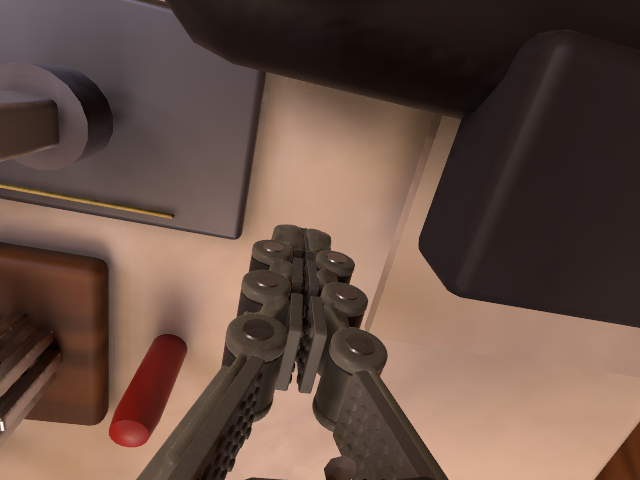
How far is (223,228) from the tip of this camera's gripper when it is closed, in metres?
0.091

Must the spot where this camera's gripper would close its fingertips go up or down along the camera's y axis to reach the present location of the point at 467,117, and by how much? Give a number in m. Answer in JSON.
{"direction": "up", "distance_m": 0.042}

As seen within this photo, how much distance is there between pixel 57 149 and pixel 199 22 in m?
0.124

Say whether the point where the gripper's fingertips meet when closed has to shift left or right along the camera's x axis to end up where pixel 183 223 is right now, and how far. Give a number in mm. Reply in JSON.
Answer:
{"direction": "left", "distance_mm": 74}

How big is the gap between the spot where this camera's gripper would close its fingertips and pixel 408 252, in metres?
0.063

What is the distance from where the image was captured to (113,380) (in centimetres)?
28.0

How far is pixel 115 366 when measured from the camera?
0.275 metres

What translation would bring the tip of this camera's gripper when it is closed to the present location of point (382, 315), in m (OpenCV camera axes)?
(0.043, 0.030, 0.049)

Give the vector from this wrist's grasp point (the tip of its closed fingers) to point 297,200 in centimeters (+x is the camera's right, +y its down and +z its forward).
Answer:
(-0.6, -3.6, 8.2)

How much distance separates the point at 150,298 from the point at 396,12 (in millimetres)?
240

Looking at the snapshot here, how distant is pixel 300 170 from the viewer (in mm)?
224

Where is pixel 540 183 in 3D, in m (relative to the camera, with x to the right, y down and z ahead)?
(0.046, -0.012, 0.077)

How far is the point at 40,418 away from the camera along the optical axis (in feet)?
0.870

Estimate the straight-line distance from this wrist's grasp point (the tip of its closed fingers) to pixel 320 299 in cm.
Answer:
4.1

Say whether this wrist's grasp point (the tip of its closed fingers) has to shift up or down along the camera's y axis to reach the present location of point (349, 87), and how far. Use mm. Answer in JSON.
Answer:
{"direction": "up", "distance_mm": 49}

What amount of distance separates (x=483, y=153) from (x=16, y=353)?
0.864 feet

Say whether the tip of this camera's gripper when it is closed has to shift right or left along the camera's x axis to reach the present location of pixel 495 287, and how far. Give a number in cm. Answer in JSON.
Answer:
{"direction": "right", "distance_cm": 5.0}

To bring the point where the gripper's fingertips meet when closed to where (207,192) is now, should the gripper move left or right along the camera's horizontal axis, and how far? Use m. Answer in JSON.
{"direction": "left", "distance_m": 0.057}

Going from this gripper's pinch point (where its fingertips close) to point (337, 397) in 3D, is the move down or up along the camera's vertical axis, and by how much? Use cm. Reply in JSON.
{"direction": "down", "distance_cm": 2.8}

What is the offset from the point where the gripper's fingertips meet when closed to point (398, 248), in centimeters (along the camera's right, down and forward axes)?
(4.8, -0.7, 3.3)
